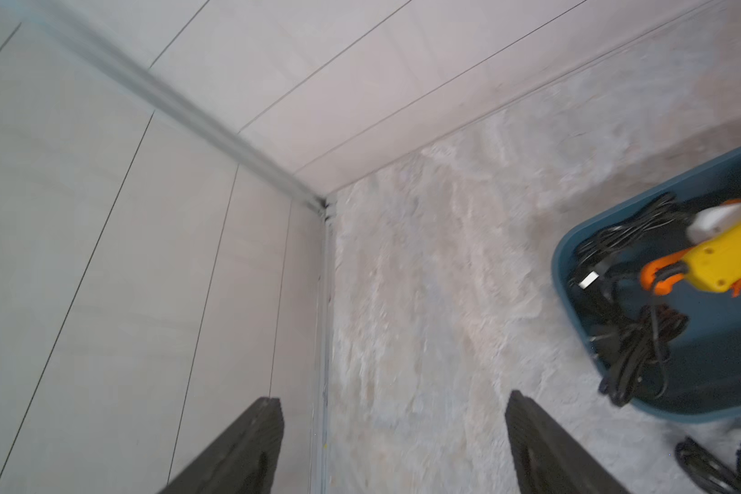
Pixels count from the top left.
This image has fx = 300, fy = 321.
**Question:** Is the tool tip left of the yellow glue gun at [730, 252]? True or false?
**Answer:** True.

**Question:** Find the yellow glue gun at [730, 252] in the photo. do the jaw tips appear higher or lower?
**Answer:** Lower.

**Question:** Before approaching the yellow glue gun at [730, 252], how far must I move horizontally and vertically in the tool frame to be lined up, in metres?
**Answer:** 0.249 m to the right / 0.025 m down.

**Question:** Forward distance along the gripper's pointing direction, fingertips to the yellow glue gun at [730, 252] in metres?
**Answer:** 0.134 m.

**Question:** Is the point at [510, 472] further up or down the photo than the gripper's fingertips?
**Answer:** Down.

